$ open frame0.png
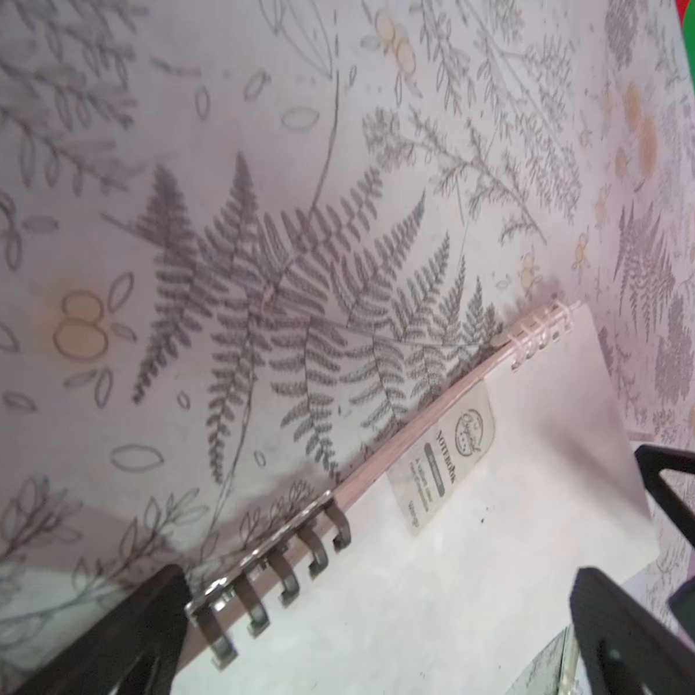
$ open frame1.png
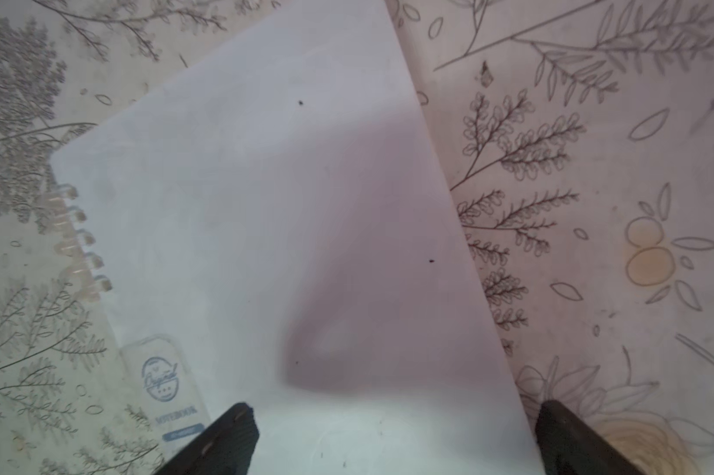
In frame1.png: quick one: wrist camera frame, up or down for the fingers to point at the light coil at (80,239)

Up, in its own frame.

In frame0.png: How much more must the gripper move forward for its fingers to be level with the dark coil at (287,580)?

It's 1.1 cm.

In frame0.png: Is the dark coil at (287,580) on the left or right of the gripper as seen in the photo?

The answer is left.

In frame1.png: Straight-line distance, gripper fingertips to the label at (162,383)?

I estimate 11.2 cm.

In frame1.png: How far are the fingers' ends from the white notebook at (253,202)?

Something like 9.0 cm.

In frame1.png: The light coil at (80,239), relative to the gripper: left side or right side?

Going by the photo, left.

